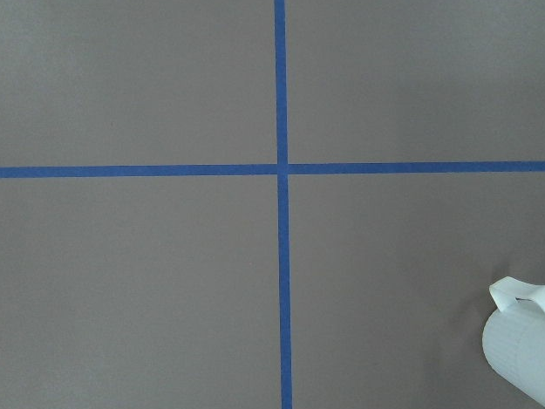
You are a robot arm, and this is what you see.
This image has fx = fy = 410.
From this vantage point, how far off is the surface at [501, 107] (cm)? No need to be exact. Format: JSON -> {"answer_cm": 39}
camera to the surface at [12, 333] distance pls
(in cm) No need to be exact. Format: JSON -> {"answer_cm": 37}
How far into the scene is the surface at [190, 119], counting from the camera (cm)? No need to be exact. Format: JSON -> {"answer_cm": 38}
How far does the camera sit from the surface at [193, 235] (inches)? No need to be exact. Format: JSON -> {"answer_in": 15}
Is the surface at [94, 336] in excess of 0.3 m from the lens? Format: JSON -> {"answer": true}
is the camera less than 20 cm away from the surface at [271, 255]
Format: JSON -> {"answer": false}
